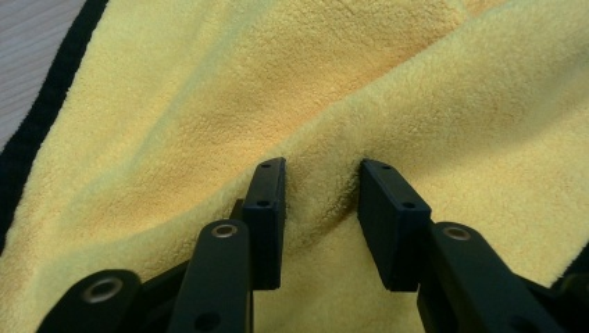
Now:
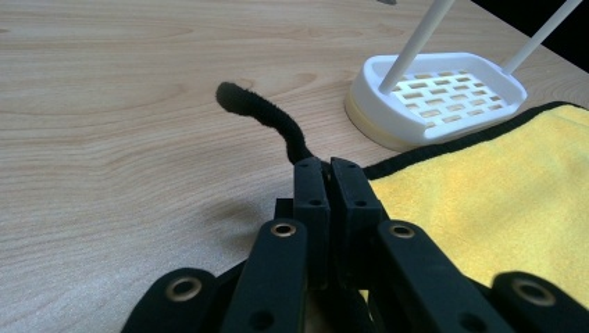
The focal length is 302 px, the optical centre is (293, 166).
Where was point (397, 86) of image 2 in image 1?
out of view
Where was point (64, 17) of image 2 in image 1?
out of view
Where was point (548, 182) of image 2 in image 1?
out of view
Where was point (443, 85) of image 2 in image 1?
out of view
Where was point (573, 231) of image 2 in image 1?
out of view
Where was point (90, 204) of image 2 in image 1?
out of view
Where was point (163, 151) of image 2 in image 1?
out of view
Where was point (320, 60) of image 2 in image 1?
out of view
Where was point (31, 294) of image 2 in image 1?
out of view
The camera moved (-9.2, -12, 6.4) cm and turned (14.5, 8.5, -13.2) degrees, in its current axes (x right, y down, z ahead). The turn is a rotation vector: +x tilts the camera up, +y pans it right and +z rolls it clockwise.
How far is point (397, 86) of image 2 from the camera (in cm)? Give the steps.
Same point in image 1: out of view, so can't triangulate
Estimated depth ≈ 21.0 cm
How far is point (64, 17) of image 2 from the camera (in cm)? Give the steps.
Same point in image 1: out of view, so can't triangulate
Estimated depth ≈ 17.9 cm
